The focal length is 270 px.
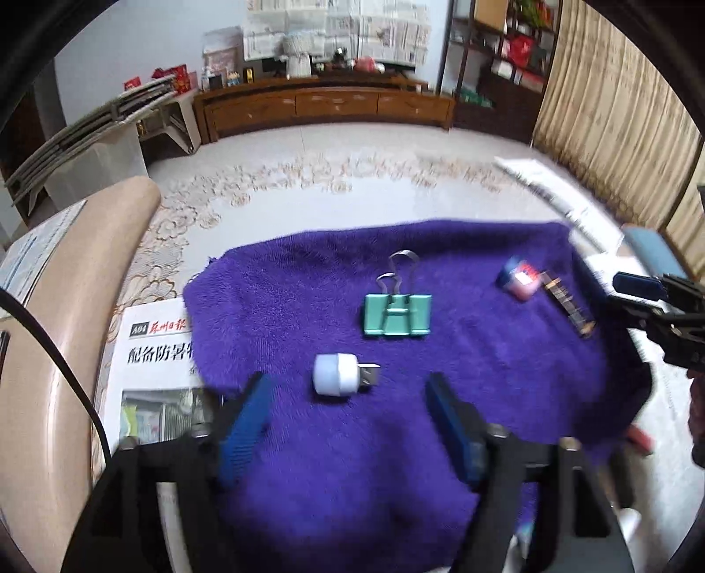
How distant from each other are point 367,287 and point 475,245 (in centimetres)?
10.5

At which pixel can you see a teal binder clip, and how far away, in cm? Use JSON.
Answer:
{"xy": [398, 314], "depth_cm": 17.0}

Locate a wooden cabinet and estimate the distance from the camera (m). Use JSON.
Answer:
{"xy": [326, 106], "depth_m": 1.450}

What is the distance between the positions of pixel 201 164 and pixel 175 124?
1.519ft

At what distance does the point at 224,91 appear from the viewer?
3.900 ft

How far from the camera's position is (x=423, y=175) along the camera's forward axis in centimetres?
32.4

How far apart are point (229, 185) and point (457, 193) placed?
289 millimetres

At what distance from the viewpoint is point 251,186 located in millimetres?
292

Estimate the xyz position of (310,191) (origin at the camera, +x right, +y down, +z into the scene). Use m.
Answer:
(-0.042, -0.129, 0.283)

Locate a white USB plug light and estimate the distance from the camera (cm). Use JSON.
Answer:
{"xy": [339, 373], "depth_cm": 13.7}

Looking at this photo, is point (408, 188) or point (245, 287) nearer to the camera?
point (245, 287)

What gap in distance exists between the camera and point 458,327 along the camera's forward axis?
180 mm

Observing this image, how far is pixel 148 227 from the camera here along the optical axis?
0.250 metres

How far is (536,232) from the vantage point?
217 mm

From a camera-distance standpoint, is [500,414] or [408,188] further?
[408,188]

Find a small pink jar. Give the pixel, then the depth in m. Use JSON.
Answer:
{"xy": [519, 279], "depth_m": 0.190}

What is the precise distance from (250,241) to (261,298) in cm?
8.8

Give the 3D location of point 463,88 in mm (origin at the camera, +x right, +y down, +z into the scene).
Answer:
(968, -1823, 1560)

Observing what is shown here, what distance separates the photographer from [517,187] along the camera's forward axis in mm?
341

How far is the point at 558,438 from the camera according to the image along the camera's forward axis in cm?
13.0

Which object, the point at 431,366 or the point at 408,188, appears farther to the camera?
the point at 408,188

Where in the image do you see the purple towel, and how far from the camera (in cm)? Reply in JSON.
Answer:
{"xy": [309, 463], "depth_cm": 12.8}
